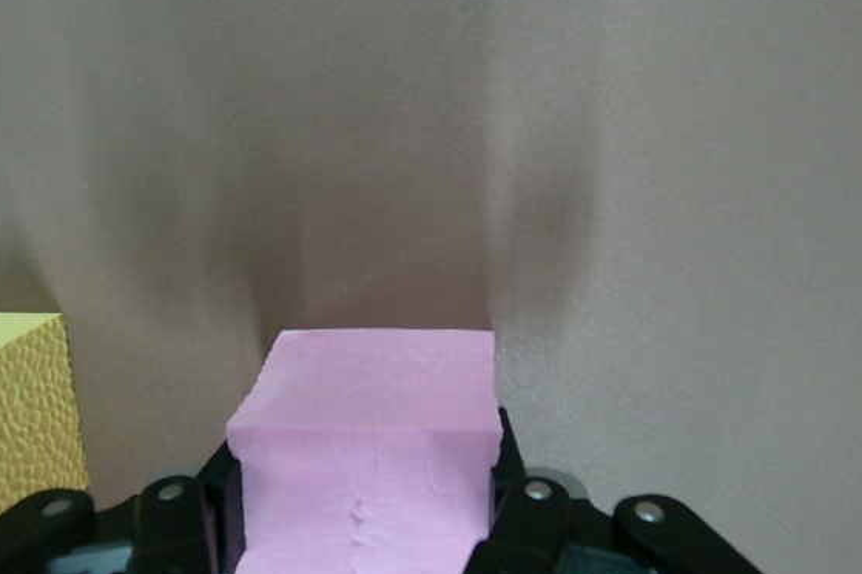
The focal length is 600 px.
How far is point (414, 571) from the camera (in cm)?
13.1
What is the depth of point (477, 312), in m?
0.175
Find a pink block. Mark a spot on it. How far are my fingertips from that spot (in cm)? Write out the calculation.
Where the fingertips would meet: at (376, 458), depth ~ 16.4 cm
Pink block: at (366, 432), depth ~ 12.5 cm
Ahead = object depth - fingertip depth = 12.5 - 16.4 = -3.9 cm
Right of the fingertips ~ 0.0 cm
Down from the fingertips ~ -2.0 cm
Distance = sqrt(ahead**2 + right**2 + down**2) = sqrt((-3.9)**2 + 0.0**2 + (-2.0)**2) = 4.4 cm
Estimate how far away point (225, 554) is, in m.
0.123
